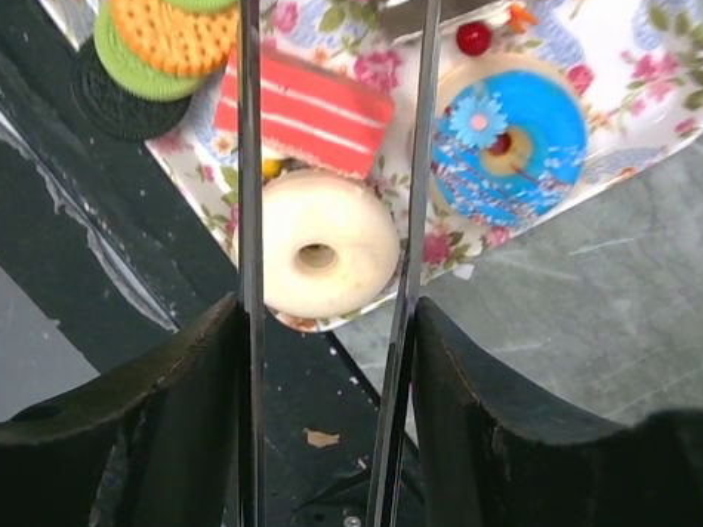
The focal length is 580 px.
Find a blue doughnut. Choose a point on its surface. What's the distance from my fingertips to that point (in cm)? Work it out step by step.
Where the fingertips would meet: at (327, 307), depth ≈ 14.9 cm
Blue doughnut: at (536, 105), depth ≈ 21.6 cm
Forward = object depth − fingertip depth = 21.6 − 14.9 = 6.7 cm
Right of the fingertips ≈ 7.5 cm
Down from the fingertips ≈ -6.7 cm
Distance = √(forward² + right² + down²) = √(6.7² + 7.5² + (-6.7)²) = 12.1 cm
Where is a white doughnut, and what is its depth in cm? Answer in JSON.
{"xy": [329, 231], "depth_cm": 23.4}
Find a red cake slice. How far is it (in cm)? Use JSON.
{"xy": [323, 119], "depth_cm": 22.5}
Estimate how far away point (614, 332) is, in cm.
29.1
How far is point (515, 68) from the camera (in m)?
0.22
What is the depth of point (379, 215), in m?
0.24
